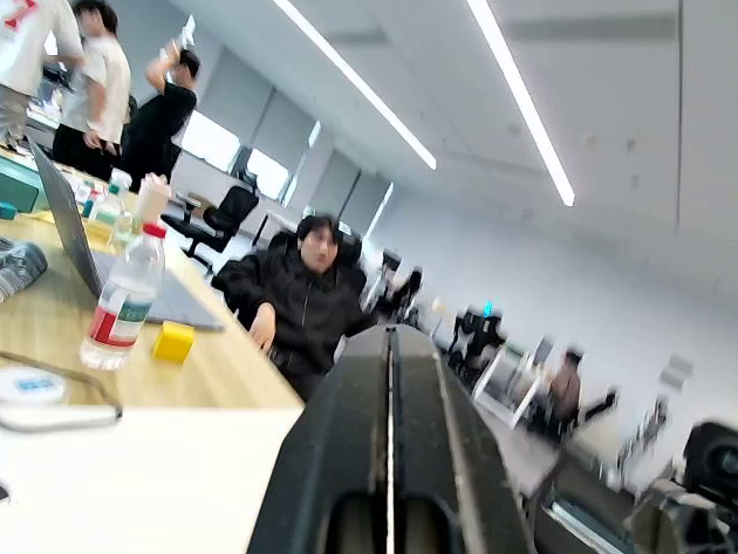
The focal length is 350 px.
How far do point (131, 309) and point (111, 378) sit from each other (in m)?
0.10

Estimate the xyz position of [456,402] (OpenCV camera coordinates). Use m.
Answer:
(0.017, 0.024, 0.065)

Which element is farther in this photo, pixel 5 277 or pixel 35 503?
pixel 5 277

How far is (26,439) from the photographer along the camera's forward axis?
0.35 metres

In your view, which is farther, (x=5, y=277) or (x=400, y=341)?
(x=5, y=277)

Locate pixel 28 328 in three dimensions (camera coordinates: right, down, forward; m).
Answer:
(-0.505, 0.078, 0.542)

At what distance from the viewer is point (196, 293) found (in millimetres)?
980

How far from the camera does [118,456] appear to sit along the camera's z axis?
387mm

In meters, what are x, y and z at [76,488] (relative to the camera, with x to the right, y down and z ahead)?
(-0.276, 0.200, 0.330)

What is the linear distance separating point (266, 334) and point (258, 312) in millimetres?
107

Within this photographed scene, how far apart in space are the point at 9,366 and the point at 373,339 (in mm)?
579

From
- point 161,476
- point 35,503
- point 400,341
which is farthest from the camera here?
point 161,476

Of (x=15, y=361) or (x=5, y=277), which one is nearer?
(x=15, y=361)

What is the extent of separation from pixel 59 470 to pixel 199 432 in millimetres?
161

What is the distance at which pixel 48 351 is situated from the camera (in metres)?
0.52

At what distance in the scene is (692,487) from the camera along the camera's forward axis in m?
0.18

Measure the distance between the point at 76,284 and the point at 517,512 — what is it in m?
0.92

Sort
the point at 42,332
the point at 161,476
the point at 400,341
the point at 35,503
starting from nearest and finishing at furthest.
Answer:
1. the point at 400,341
2. the point at 35,503
3. the point at 161,476
4. the point at 42,332

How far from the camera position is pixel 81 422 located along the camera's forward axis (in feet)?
1.32

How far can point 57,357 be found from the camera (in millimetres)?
511

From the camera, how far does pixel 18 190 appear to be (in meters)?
0.92

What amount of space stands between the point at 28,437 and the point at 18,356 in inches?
6.57

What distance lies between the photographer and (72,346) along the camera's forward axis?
552mm
